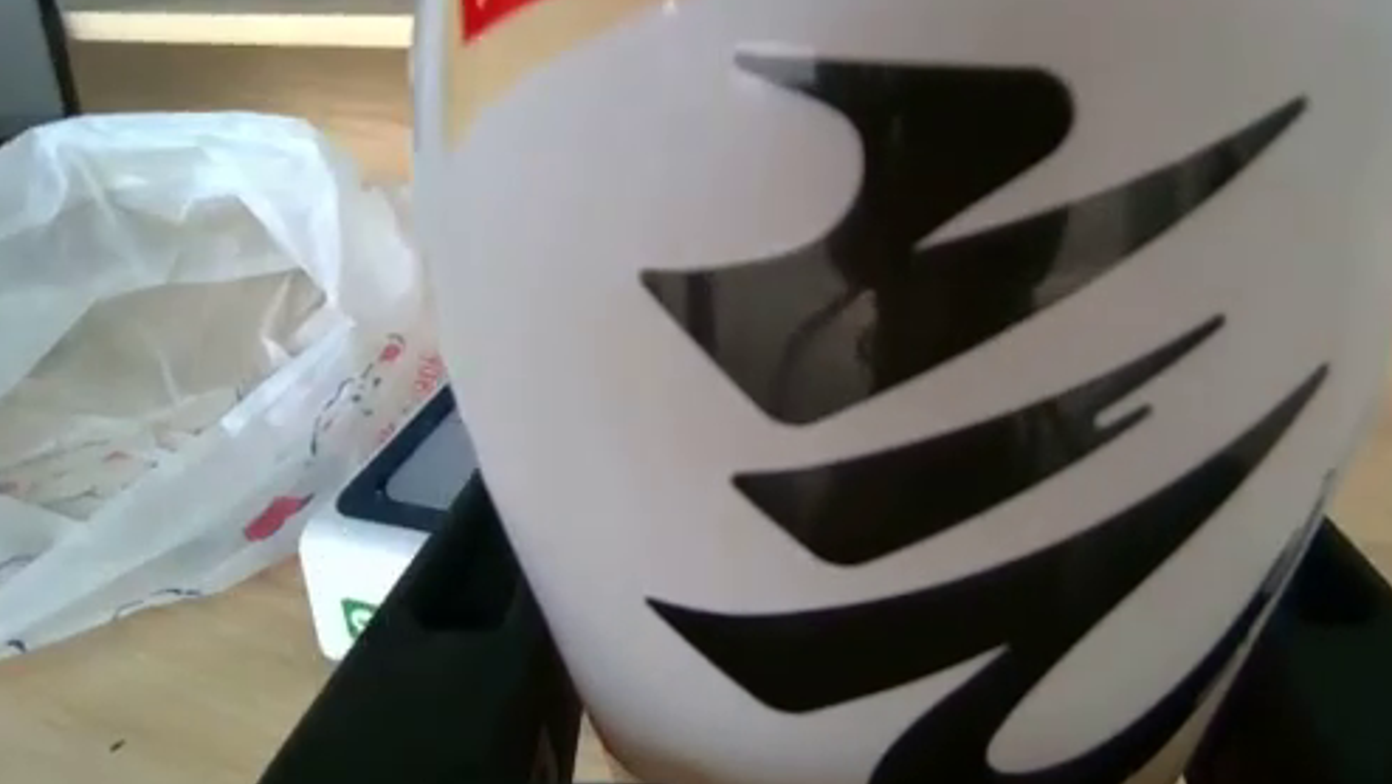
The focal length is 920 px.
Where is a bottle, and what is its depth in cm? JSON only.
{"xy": [905, 506], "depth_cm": 5.8}
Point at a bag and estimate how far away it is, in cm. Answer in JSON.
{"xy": [167, 359], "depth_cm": 53.9}
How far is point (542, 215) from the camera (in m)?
0.055
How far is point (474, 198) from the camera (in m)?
0.058
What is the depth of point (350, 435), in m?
0.406
